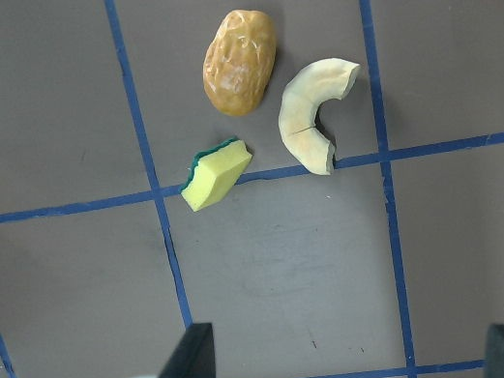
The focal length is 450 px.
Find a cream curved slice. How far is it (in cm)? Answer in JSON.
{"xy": [327, 79], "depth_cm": 39.8}
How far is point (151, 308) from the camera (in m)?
0.49
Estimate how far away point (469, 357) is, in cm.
46.7
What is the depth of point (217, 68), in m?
0.38
